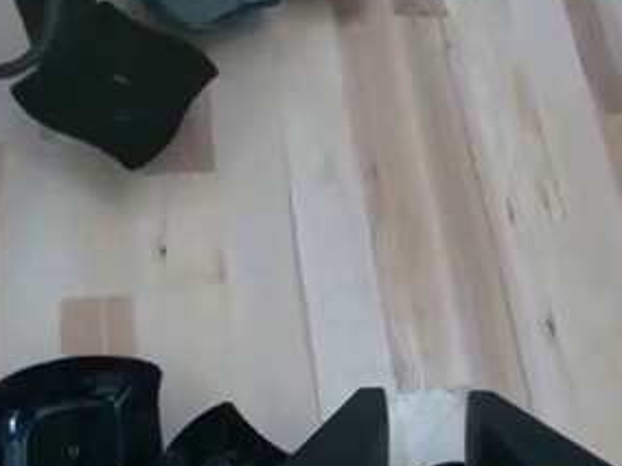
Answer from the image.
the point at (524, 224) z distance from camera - 44.4 cm
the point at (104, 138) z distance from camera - 41.1 cm
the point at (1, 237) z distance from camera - 40.9 cm
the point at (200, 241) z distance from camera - 41.9 cm
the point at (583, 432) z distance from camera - 39.1 cm
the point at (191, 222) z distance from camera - 42.4 cm
